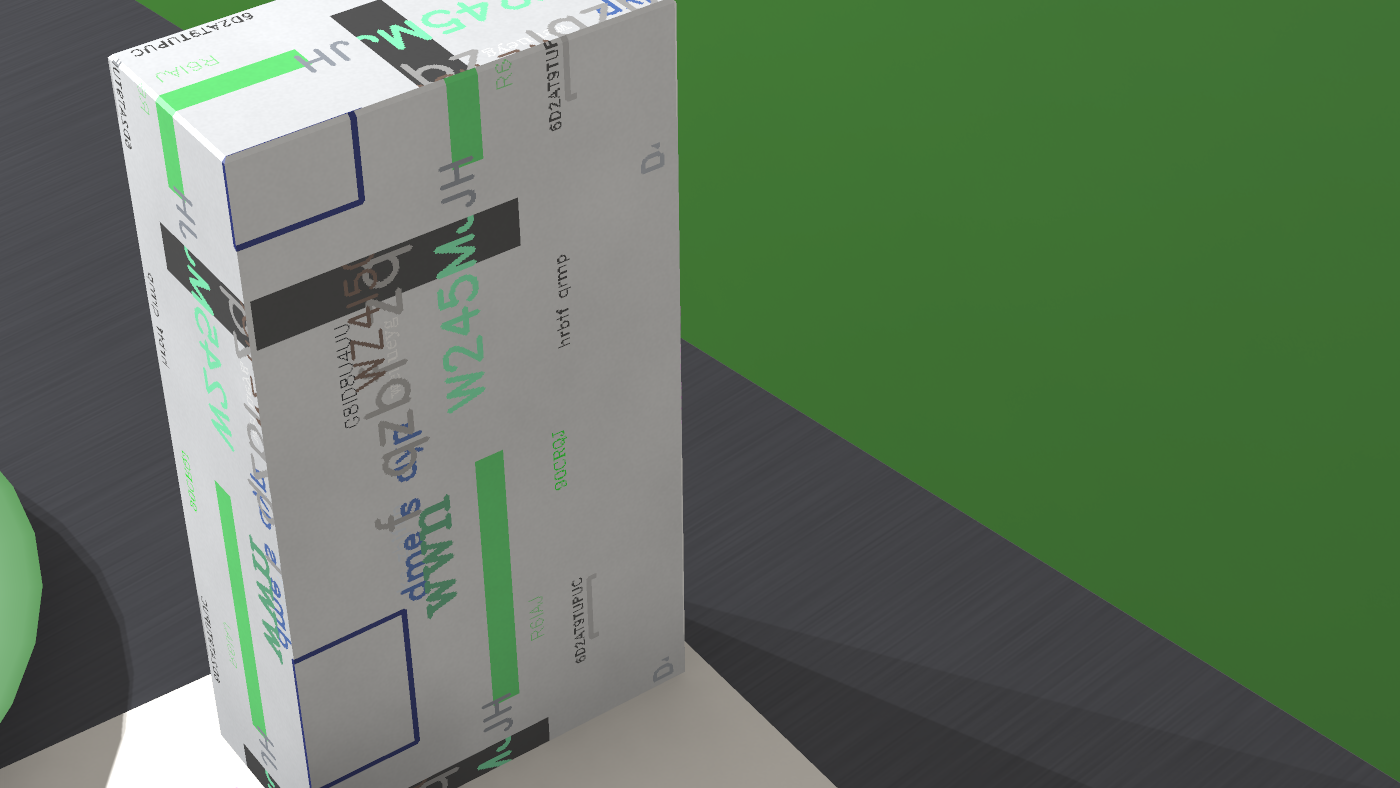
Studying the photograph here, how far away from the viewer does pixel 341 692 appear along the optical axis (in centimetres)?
50.9

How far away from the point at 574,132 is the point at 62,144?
1.071ft

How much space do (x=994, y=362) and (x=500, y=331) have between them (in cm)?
29.3

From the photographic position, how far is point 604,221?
48.7 centimetres

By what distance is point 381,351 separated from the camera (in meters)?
0.470

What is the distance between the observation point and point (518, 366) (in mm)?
493

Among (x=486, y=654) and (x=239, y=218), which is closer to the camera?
(x=239, y=218)

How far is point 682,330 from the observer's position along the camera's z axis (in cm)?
86.4

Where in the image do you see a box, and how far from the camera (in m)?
(418,369), 0.477 m

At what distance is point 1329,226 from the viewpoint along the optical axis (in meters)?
0.634

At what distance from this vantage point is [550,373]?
499 mm

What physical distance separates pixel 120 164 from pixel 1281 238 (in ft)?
1.080

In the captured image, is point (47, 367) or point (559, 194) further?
point (47, 367)

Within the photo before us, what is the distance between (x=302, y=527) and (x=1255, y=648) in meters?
0.337

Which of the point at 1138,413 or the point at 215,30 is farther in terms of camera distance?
the point at 1138,413

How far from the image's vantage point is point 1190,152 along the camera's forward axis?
25.91 inches

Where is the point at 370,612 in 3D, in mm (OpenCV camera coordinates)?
(-64, 43, 502)

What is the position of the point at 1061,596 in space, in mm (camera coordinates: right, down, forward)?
(83, 47, 594)
